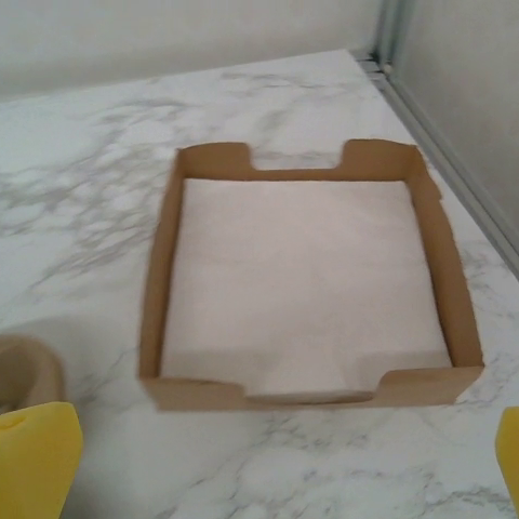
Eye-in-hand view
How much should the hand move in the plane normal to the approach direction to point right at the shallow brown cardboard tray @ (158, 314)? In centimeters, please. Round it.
You'd move 9 centimeters left and 8 centimeters down.

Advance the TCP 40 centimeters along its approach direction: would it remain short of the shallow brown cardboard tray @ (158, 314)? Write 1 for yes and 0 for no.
0

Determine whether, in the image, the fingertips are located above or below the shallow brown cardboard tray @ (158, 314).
In the image, the fingertips are below the shallow brown cardboard tray @ (158, 314).

